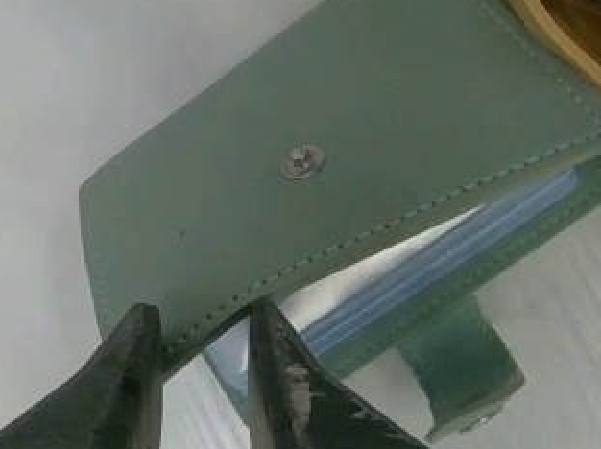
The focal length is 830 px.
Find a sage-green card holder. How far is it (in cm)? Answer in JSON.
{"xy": [379, 160], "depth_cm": 15.4}
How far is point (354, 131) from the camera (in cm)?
16.1
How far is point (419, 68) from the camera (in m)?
0.162
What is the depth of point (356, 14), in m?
0.179
